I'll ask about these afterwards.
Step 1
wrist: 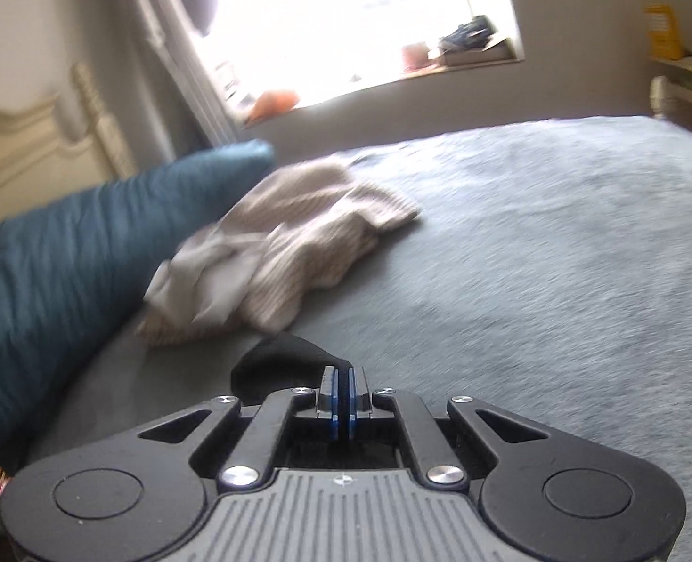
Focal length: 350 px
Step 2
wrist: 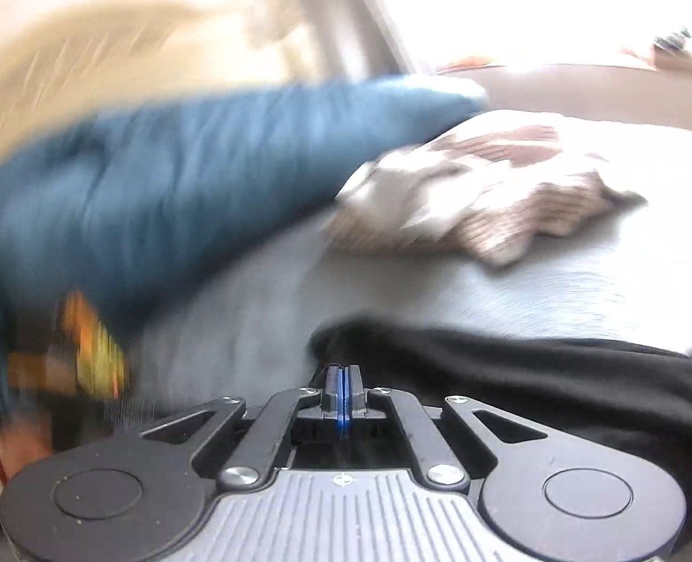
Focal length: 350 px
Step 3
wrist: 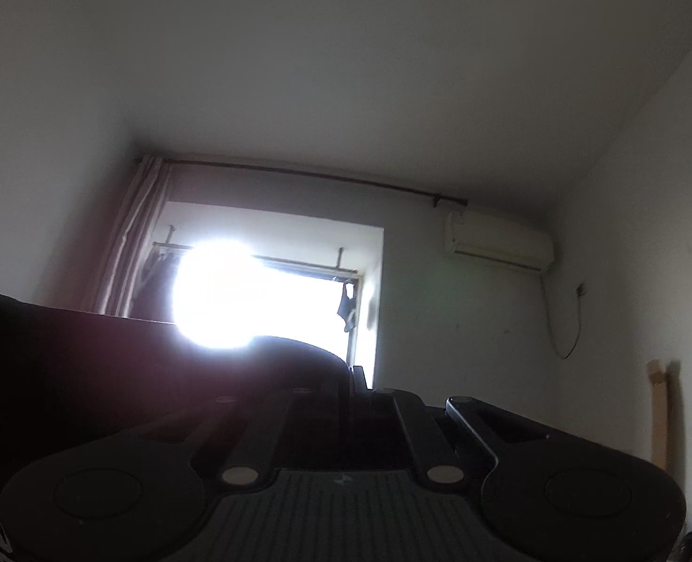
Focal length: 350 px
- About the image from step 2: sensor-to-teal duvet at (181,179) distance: 0.50 m.
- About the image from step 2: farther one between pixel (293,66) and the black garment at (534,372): Pixel (293,66).
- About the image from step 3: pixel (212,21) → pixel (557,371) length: 2.67 m.
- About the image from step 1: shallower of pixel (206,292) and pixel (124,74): Pixel (206,292).
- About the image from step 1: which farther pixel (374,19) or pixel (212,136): Pixel (374,19).
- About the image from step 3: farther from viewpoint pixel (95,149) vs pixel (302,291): Pixel (302,291).
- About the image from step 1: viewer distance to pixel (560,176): 0.52 m.
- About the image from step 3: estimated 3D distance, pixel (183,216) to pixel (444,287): 1.82 m.
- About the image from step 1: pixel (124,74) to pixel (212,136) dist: 0.61 m.
